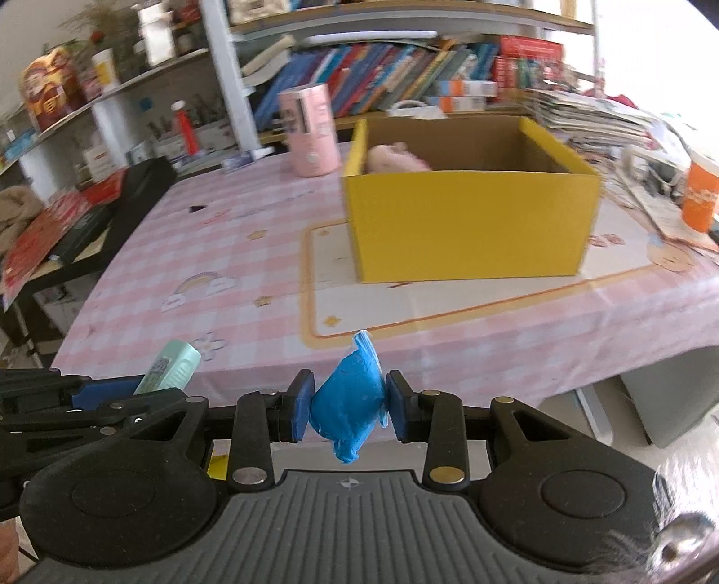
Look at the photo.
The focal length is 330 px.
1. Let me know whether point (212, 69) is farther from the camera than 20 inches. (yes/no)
Yes
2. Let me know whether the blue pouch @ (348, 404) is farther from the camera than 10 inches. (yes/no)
No
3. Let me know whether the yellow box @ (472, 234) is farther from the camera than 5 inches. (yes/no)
Yes
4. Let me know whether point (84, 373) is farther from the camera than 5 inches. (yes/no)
Yes
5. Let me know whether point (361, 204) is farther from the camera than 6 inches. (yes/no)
Yes
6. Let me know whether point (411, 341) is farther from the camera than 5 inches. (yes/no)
Yes
